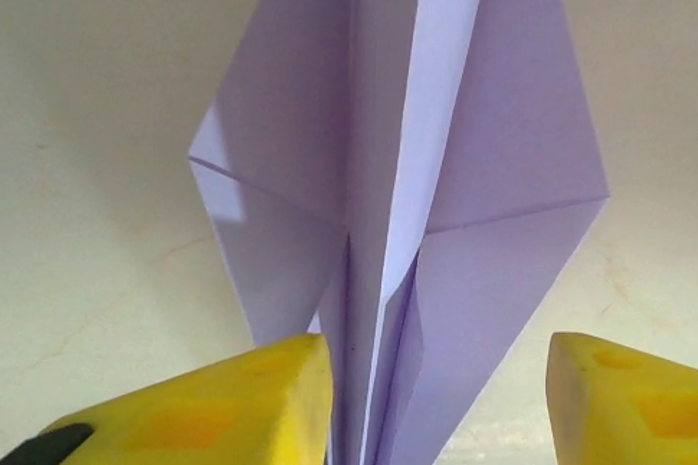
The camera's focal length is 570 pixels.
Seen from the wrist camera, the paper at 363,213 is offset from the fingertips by 1.8cm to the left.
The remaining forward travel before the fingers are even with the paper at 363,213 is 4.5cm.
